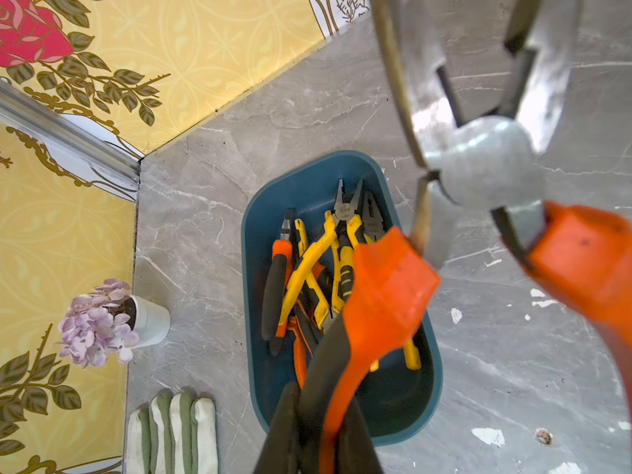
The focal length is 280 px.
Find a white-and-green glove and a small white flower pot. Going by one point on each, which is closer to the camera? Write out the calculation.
White-and-green glove: at (172, 451), depth ≈ 33.2 cm
Small white flower pot: at (152, 316), depth ≈ 37.9 cm
Depths: 33.2 < 37.9
Closer to the camera: white-and-green glove
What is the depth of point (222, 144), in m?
0.482
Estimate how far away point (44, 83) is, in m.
0.446
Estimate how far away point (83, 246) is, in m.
0.486
